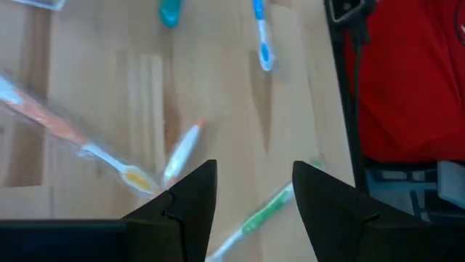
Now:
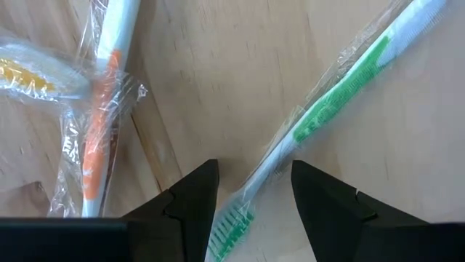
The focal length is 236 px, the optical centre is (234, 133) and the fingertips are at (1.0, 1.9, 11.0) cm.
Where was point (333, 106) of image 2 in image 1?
[261, 219]
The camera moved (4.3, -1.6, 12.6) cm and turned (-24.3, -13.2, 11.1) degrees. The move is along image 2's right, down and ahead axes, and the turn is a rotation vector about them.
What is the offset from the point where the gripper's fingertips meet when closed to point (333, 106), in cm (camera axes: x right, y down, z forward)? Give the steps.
In image 1: (261, 219)
Lens distortion: small
Without the rotation = (261, 219) rotated by (24.3, 13.2, -11.1) degrees = (323, 105)
Disparity in x = 323 - 333 = -10 px
Pixels from centre = 323 - 234 = 89 px
Depth = (focal length · move right - pixels from centre · move ahead) / disparity = (236 · 4.3 - 89 · 12.6) / (-10) = (1014.8 - 1121.4) / (-10) = -106.6 / (-10) = 10.7 cm
Right of the camera = (x - centre x) · depth / focal length = (333 - 234) · 10.7 / 236 = 4.5 cm
Down from the camera = (y - centre y) · depth / focal length = (106 - 133) · 10.7 / 236 = -1.2 cm
From the fingertips = (right, down, depth) - fingertips = (4.5, -1.2, 10.7) - (1.0, 1.9, 11.0) = (3.5, -3.1, -0.3) cm
Between the fingers? no
